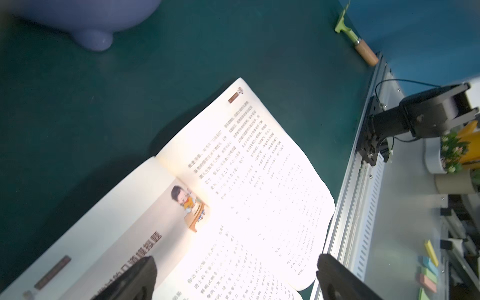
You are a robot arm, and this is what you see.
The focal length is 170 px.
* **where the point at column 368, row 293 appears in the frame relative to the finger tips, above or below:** below
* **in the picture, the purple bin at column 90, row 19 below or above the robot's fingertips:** above
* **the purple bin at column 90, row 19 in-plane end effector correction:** 12.1 centimetres left, 11.9 centimetres up
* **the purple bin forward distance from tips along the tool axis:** 10.8 centimetres
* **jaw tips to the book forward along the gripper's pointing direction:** 9.0 centimetres
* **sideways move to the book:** 1.4 centimetres left
